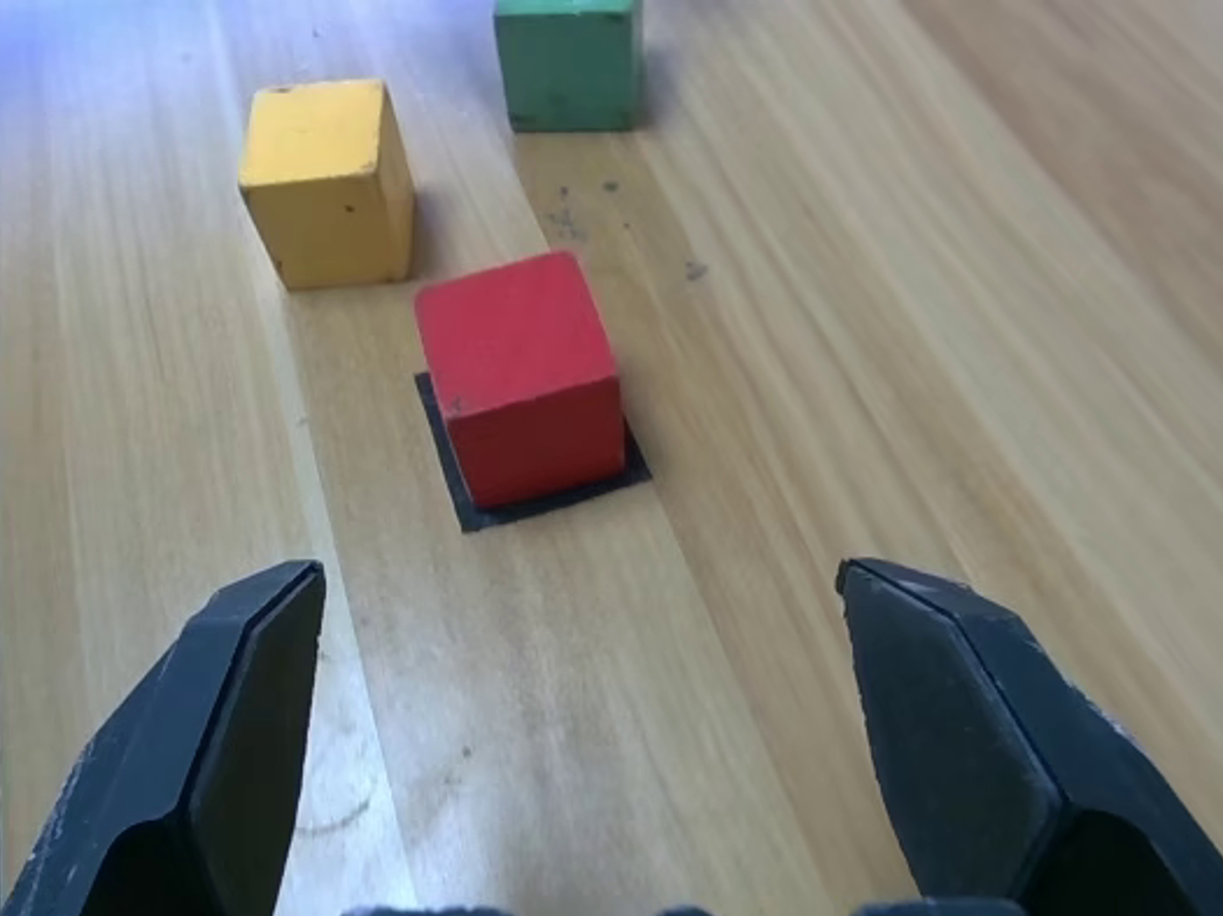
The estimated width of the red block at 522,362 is 4.0 cm.
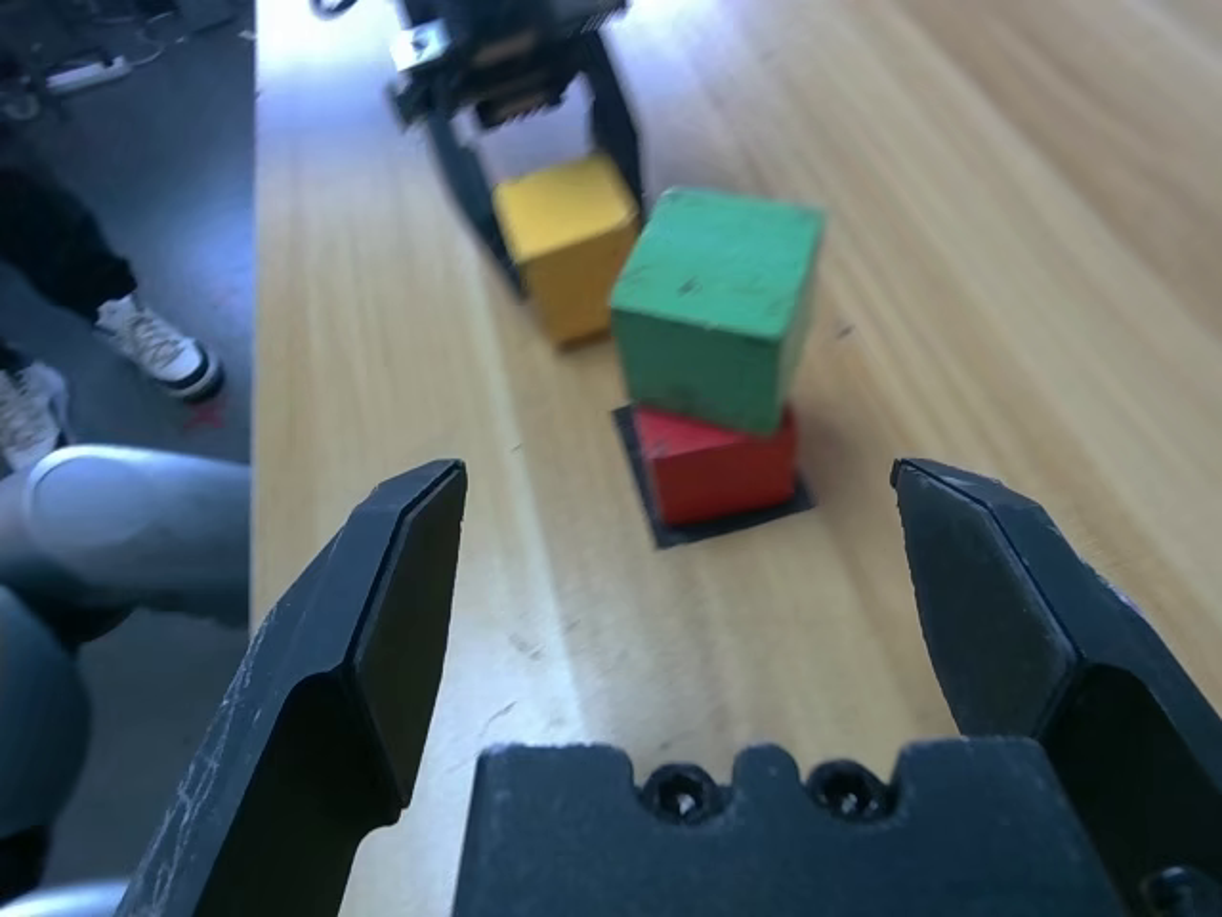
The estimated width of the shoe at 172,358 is 9.6 cm.
